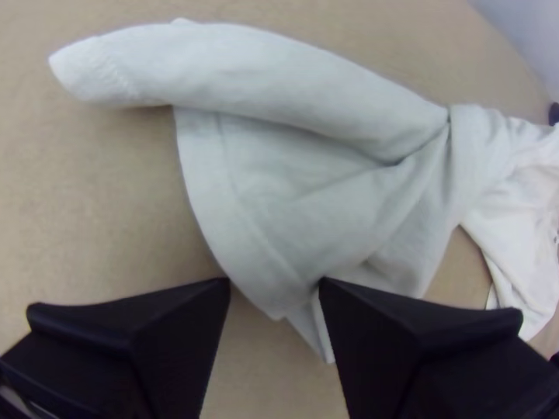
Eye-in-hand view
If you measured from the camera, how much farther would pixel (394,179) be than pixel (318,77)? No need to be exact.
Relative to the camera, pixel (394,179) is deeper than pixel (318,77) by 3 cm.

How far away from the viewer does pixel (195,116) sit? No need to be exact.
The depth of pixel (195,116) is 12 cm.

How far away from the viewer does pixel (443,167) sit? No need to be exact.
Pixel (443,167) has a depth from the camera of 13 cm.

So how far away from us is pixel (92,231) in this picture? No need to be exact.
The distance between the lens and pixel (92,231) is 11 cm.

What is the distance between the camera and pixel (338,122)? No need to be exact.
Along the camera's viewing axis, pixel (338,122) is 10 cm out.

If I'm looking through this camera, how far away is pixel (288,223)? No need to be exact.
In this image, the depth of pixel (288,223) is roughly 12 cm.

